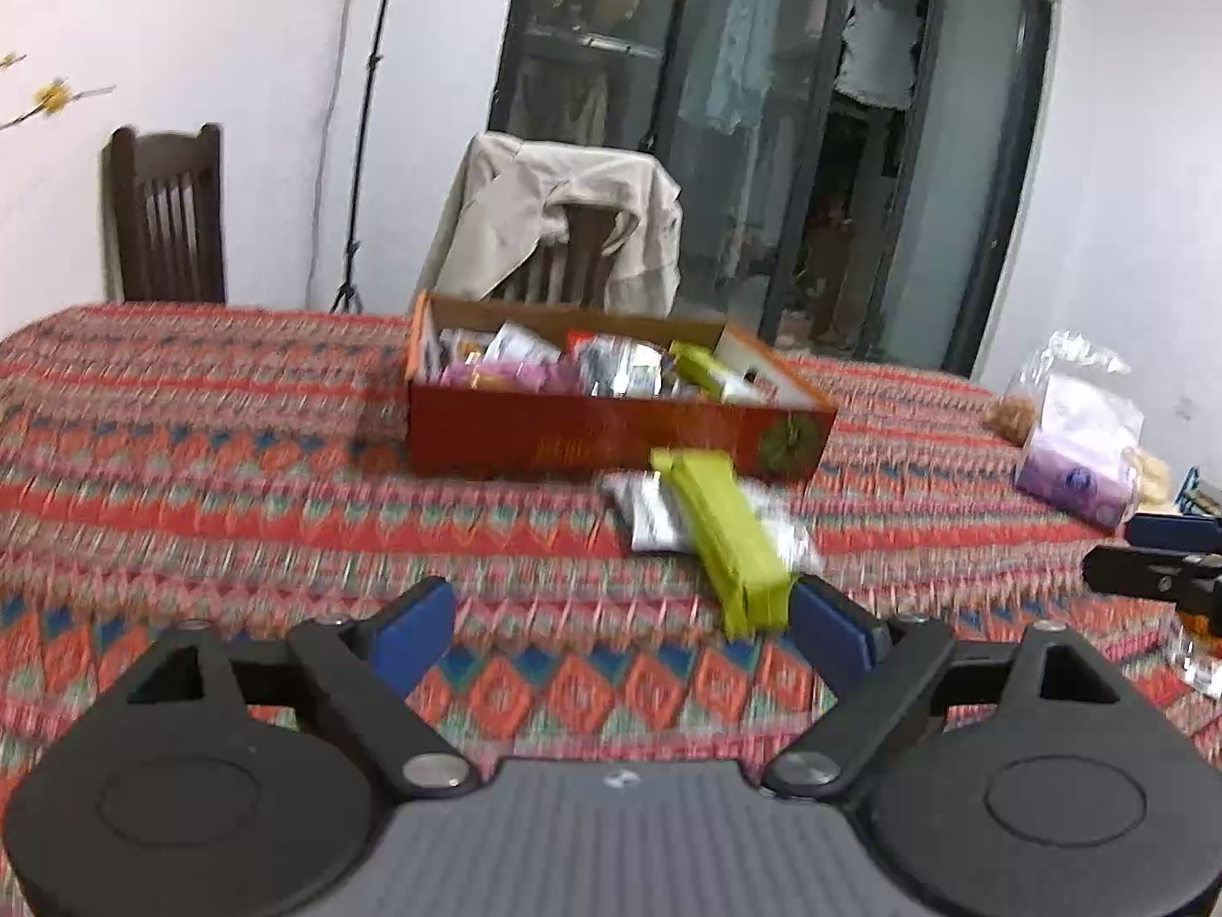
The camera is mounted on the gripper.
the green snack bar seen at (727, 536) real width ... 4.4 cm
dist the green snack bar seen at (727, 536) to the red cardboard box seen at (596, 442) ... 12.2 cm
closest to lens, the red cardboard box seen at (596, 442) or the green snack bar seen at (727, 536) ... the green snack bar
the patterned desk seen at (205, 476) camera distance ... 34.2 cm
